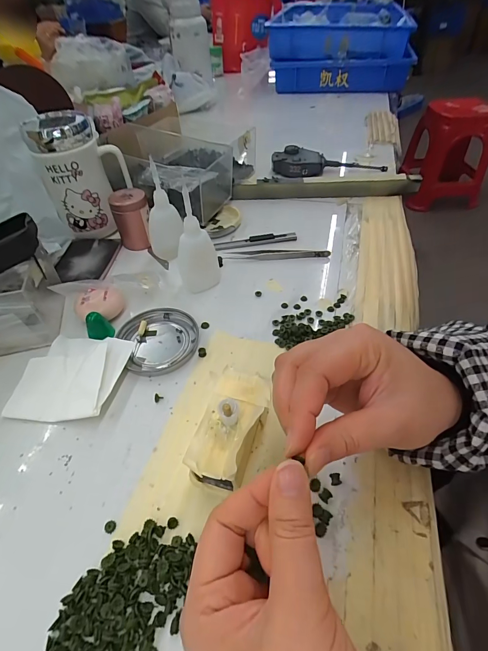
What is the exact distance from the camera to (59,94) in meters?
0.47

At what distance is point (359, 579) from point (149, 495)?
14.2cm

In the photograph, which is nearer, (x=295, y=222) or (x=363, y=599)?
(x=363, y=599)

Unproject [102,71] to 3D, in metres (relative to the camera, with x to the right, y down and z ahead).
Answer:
(-0.266, -0.479, 0.643)

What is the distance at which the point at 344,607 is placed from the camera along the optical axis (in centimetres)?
19.2

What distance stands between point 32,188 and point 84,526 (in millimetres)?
417

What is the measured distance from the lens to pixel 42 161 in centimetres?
38.9

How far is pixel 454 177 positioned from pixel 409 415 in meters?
2.25

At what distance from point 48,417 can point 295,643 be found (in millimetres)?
242

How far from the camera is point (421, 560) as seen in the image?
205mm

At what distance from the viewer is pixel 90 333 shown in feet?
1.09

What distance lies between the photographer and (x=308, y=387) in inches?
6.79

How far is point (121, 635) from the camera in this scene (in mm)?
184

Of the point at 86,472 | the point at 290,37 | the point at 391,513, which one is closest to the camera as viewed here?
the point at 391,513

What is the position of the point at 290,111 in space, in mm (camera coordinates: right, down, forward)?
(131, -601, 958)

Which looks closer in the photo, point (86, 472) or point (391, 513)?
point (391, 513)

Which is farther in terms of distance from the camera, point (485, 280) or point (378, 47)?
point (485, 280)

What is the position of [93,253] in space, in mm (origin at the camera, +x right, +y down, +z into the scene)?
(-192, -93, 436)

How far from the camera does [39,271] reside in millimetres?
332

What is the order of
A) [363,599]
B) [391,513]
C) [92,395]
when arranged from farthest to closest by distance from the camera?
[92,395], [391,513], [363,599]

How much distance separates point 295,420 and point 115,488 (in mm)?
154

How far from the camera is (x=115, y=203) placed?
40.6cm

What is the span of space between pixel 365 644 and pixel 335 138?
1141mm
